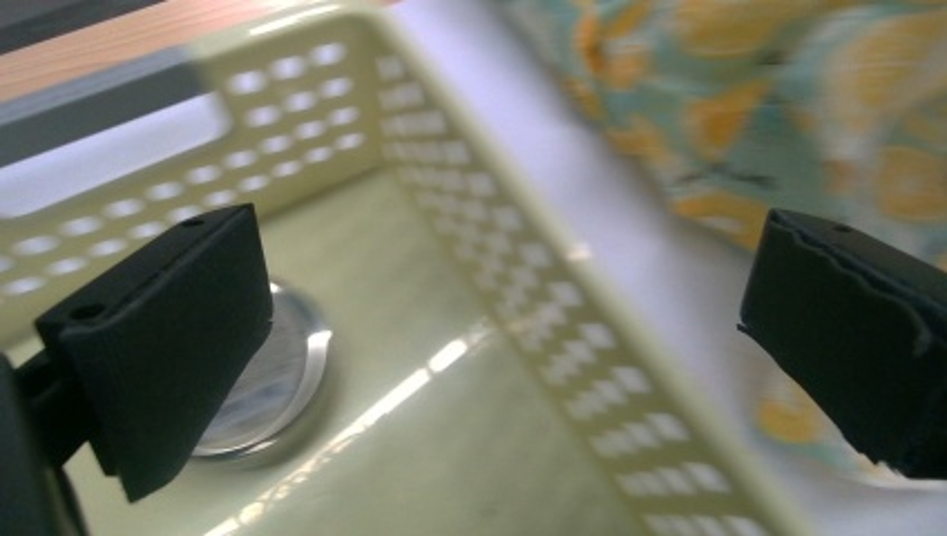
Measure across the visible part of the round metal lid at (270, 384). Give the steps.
Physical size ≈ 5.7 cm
Edges: (239, 454), (309, 302)
Size in the image = √((309 - 239)² + (454 - 302)²) = 167 px
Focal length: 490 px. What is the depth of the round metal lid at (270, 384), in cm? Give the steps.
Depth = focal length · physical size / size in the image = 490 · 5.7 / 167 = 16.7 cm
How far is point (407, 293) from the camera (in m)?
0.212
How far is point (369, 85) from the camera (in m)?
0.198
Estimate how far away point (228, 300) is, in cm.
7.5
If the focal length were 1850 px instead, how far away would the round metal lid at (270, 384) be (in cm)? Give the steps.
Depth = focal length · physical size / size in the image = 1850 · 5.7 / 167 = 63.1 cm
